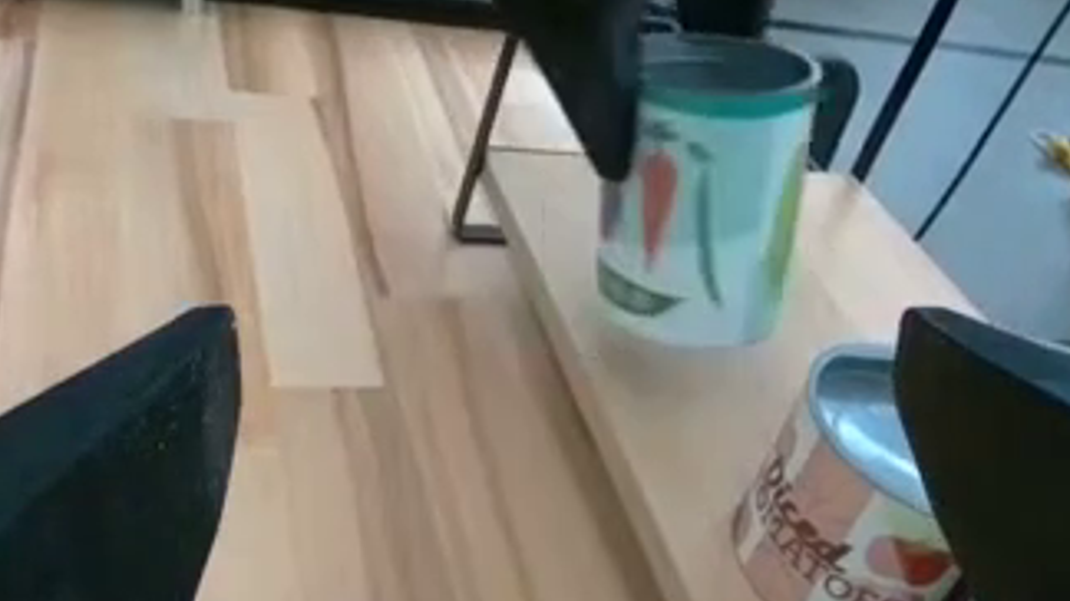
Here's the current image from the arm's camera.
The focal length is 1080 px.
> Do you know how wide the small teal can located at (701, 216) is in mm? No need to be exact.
approx. 54 mm
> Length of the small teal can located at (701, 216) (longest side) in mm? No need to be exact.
approx. 99 mm
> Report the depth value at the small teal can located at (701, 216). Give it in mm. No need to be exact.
approx. 325 mm
